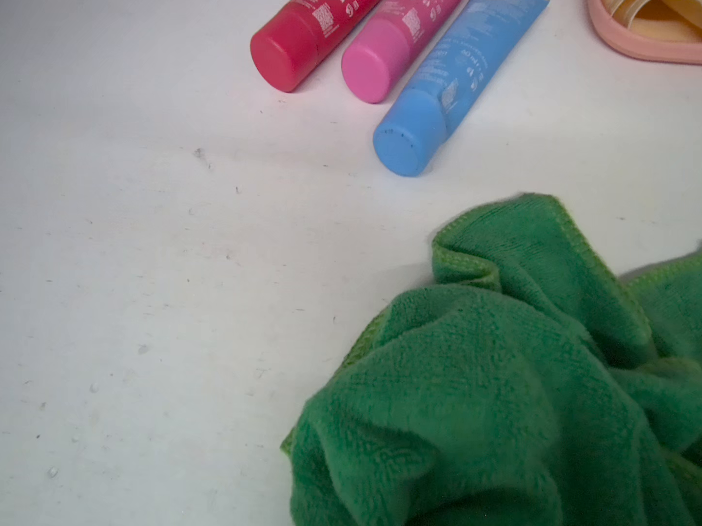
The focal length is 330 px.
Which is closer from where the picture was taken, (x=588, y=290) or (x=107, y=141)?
(x=588, y=290)

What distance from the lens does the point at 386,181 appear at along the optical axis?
15.8cm

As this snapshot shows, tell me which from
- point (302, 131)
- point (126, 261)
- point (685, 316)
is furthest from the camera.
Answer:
point (302, 131)

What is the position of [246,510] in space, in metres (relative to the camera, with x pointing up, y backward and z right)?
(-0.081, -0.115, -0.036)

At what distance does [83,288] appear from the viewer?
0.15 metres

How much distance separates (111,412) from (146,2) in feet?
0.74

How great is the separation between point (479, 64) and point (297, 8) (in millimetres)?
96

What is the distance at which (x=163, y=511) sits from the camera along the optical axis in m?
0.12

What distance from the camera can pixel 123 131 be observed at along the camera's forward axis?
181 mm

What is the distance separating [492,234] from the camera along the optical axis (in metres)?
0.14

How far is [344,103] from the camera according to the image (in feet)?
0.58

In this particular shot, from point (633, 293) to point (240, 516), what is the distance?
0.553ft

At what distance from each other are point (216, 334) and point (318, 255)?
0.169ft

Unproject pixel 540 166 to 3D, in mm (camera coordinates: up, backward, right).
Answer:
(44, -155, 93)

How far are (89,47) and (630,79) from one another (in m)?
0.31

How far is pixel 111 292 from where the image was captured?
148mm

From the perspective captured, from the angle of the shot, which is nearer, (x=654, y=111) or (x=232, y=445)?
(x=232, y=445)

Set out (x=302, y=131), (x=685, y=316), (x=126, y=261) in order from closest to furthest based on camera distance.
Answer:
(x=685, y=316), (x=126, y=261), (x=302, y=131)

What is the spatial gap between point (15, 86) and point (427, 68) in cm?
22.7

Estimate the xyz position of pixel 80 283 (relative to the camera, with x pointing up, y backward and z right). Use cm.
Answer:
(-0.9, -15.1, -11.7)

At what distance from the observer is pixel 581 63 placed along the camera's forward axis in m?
0.18

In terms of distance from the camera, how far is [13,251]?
15.9cm
